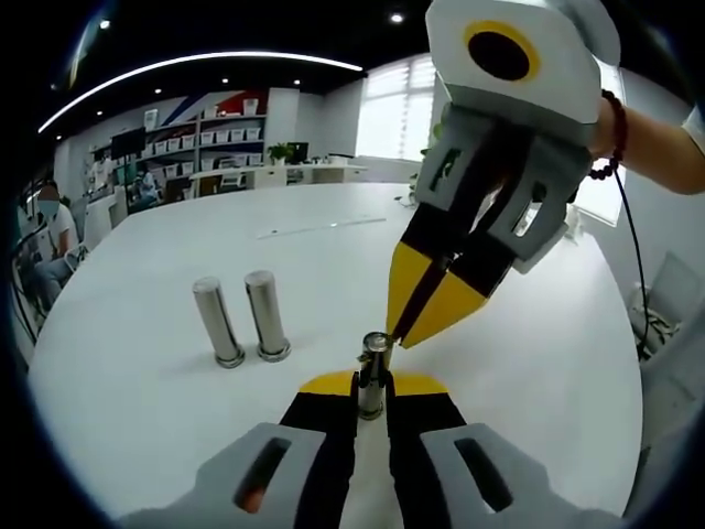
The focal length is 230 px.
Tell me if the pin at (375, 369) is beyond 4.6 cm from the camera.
yep

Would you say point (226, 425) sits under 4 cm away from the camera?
nope

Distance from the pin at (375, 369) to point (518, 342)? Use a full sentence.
From point (518, 342) to the pin at (375, 369) it is 17.2 cm.

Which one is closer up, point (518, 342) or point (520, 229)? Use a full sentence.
Looking at point (518, 342) and point (520, 229), what sits nearer the lens is point (520, 229).

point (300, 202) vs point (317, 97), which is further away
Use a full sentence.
Of the two, point (300, 202) and point (317, 97), the farther is point (317, 97).

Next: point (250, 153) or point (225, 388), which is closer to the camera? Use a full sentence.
Measured from the camera, the closer of point (250, 153) and point (225, 388) is point (225, 388).

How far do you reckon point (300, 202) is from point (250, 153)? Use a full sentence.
A straight line from point (300, 202) to point (250, 153) would be 469.8 cm long.

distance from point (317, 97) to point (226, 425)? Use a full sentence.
From point (317, 97) to point (226, 425) it is 615.1 cm.

